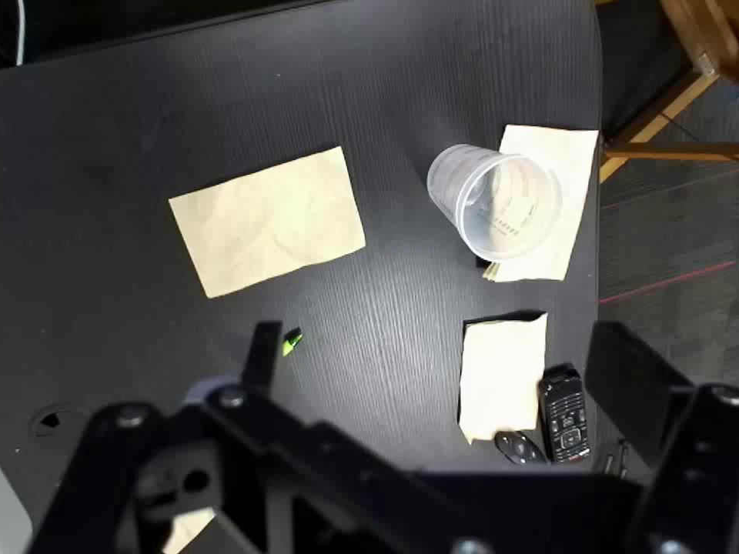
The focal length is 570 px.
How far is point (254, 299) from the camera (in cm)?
57.3
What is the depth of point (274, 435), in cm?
9.8
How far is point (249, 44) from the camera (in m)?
0.477
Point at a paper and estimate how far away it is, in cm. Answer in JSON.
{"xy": [266, 224], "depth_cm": 54.2}
